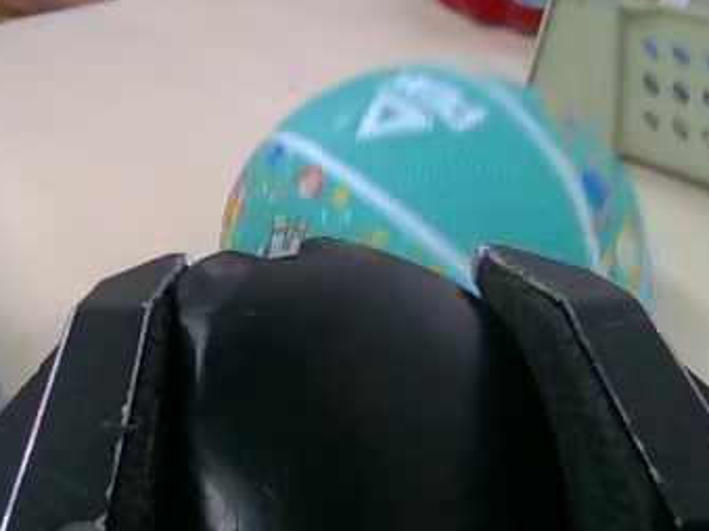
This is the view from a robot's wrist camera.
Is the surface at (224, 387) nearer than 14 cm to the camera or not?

Yes

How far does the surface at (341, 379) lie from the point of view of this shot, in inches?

2.9 in

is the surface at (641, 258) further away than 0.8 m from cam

No

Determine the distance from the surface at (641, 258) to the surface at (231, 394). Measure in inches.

10.7 in

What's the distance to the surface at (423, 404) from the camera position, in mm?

73 mm

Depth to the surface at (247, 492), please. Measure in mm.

67 mm

